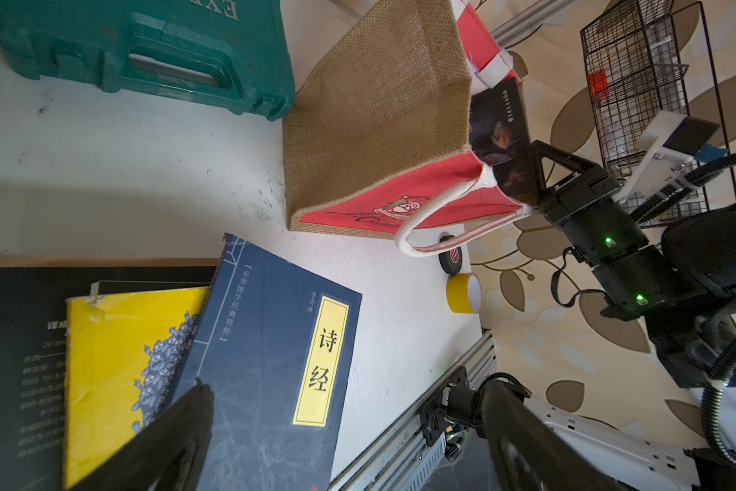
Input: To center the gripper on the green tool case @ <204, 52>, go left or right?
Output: Left.
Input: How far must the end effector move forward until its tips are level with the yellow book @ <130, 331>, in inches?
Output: Roughly 2.0 inches.
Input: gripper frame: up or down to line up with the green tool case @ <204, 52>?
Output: Up.
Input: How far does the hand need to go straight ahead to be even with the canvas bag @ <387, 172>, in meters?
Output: Roughly 0.206 meters.
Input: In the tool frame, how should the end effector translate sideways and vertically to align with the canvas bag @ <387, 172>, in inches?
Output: Right: 1.5 inches; up: 1.0 inches.
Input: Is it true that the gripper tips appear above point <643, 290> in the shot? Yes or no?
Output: No.
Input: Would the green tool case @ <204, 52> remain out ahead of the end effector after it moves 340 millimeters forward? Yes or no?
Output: No.
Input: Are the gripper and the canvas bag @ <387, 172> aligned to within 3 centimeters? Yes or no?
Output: No.
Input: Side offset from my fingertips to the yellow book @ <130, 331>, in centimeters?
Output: Left: 11.9 centimeters.
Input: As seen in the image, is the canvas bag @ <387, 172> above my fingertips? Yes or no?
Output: Yes.
